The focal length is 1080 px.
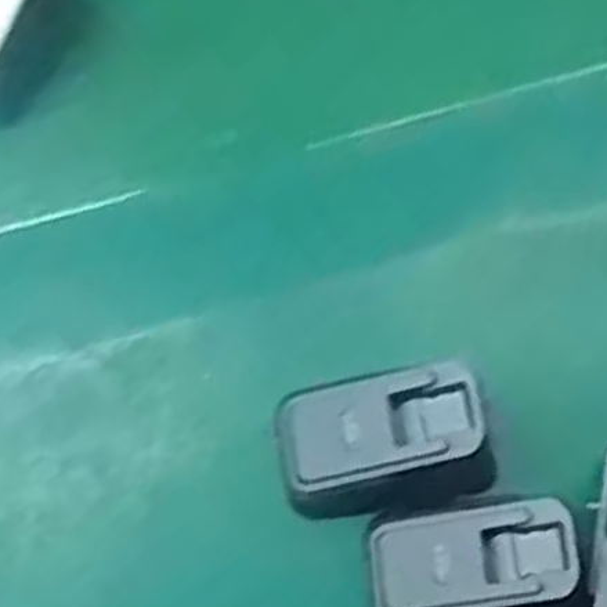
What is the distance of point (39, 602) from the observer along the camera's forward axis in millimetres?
339

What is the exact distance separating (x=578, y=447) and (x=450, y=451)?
57mm

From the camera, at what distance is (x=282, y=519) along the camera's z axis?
0.34 meters

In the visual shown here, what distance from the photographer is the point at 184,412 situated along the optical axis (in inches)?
14.05

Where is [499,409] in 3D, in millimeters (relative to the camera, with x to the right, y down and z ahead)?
(64, 35, 349)

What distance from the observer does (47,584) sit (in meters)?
0.34

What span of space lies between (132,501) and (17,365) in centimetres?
6.0

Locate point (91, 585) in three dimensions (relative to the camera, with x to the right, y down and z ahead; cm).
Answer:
(-6.8, 9.0, 34.1)

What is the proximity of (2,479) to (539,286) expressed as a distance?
0.608 feet

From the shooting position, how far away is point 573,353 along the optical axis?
0.35 meters

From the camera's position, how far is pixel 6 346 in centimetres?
37.1

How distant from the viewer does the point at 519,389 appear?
0.35 meters

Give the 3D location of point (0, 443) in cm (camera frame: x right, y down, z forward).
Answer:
(-9.8, 4.6, 35.6)

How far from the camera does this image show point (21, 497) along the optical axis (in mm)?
349

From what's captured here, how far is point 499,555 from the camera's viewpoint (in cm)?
31.6

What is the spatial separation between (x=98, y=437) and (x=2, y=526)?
4.1 centimetres

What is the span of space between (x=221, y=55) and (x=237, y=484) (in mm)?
228

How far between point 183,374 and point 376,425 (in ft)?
0.24
